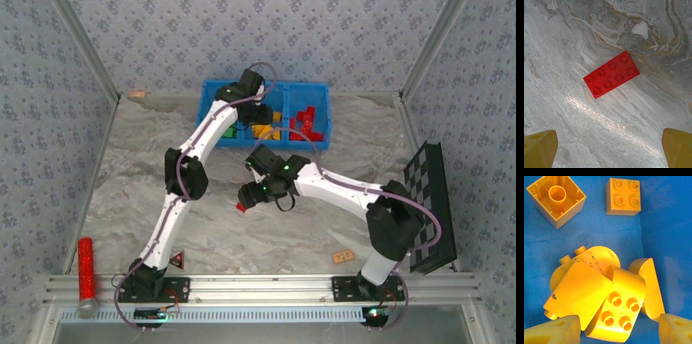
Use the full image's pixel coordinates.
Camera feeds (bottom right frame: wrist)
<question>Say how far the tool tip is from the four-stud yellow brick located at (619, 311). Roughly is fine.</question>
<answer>5 cm.</answer>
